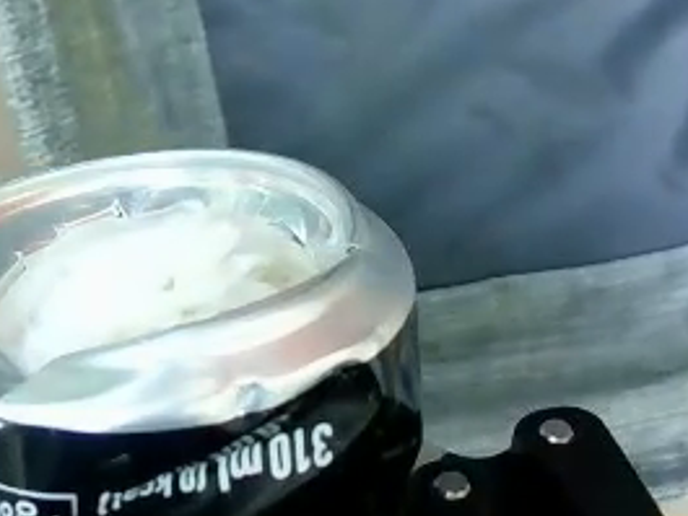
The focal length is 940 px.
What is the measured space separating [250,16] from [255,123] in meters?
0.04

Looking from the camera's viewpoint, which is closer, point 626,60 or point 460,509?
point 460,509

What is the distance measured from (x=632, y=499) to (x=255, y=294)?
5.2cm

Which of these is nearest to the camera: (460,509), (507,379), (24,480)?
(24,480)

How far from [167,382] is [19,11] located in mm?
159

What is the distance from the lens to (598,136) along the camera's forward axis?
29.4 centimetres

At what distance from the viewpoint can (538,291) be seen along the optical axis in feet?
1.03

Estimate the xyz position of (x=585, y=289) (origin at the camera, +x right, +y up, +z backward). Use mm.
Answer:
(82, -12, -313)

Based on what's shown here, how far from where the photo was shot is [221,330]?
0.301 feet

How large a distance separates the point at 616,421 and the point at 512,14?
127mm

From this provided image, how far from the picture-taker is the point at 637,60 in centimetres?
28.4

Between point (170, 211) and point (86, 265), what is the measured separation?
0.01 m

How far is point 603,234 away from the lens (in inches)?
12.13

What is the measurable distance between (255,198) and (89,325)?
0.085 ft

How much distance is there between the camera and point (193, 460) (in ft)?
0.29

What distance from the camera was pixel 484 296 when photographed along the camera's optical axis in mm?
318

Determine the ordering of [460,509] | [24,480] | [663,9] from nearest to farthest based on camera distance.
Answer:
[24,480], [460,509], [663,9]

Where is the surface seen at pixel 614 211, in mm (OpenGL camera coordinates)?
(90, 13, -305)

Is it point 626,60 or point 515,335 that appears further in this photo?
point 515,335

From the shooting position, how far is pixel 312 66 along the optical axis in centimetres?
29.1

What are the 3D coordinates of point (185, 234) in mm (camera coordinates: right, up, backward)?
(-18, 3, -107)

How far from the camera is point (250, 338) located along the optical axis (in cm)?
9.2
